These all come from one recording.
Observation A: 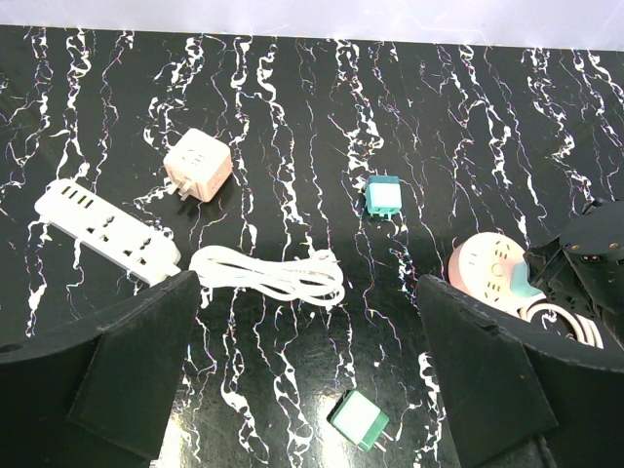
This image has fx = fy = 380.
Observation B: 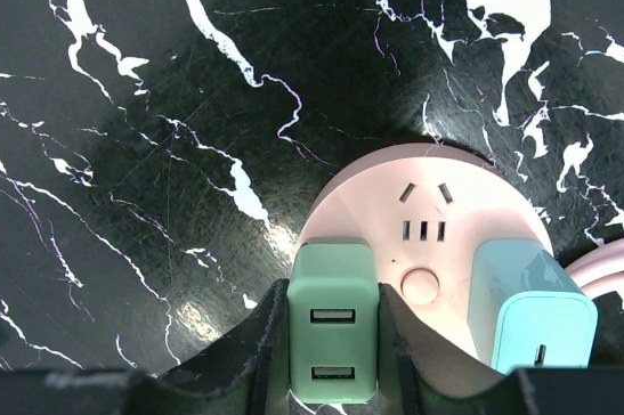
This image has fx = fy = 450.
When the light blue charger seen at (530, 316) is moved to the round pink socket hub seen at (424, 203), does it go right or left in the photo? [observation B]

left

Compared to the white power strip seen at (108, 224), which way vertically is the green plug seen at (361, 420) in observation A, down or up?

down

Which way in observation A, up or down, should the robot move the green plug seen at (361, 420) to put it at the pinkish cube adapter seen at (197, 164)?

up

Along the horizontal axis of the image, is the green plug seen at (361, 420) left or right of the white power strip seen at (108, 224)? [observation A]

right

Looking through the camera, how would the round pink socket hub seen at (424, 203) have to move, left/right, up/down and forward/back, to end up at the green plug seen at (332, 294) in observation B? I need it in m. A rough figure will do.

0.03 left / 0.03 down / 0.04 back

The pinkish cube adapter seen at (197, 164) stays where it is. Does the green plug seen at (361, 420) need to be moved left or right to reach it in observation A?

left

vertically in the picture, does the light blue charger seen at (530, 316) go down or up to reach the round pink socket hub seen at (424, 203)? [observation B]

up

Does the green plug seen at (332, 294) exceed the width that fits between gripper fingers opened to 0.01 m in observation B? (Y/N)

Y

